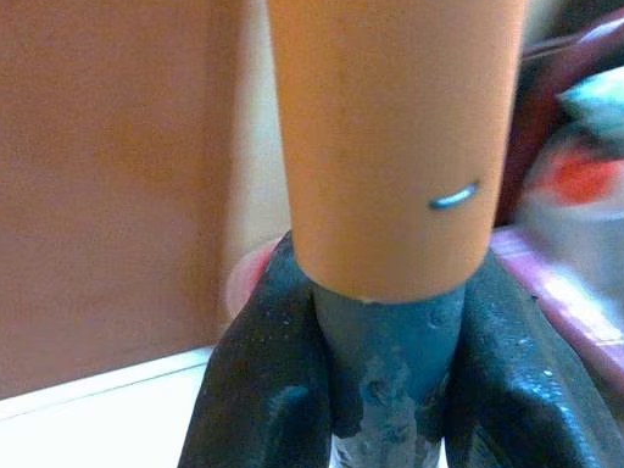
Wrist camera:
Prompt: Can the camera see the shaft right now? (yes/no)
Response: yes

